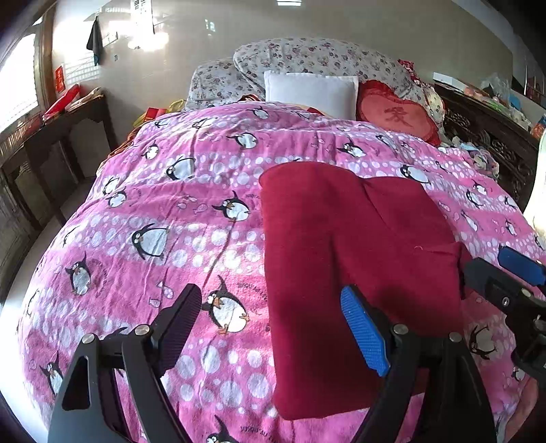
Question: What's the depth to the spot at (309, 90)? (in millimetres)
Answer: 692

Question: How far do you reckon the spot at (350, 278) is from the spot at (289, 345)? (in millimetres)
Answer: 66

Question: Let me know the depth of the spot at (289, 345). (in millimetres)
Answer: 120

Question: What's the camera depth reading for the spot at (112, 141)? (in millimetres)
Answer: 1321

